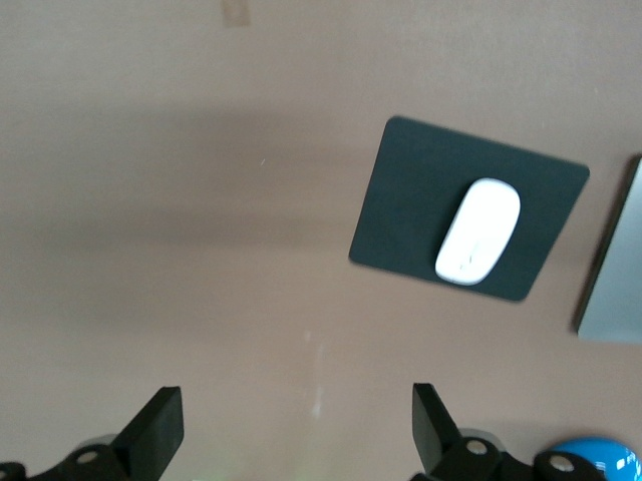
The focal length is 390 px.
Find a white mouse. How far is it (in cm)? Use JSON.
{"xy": [483, 227], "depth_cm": 38.6}
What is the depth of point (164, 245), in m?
0.437
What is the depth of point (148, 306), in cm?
47.1
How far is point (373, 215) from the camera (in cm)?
40.9
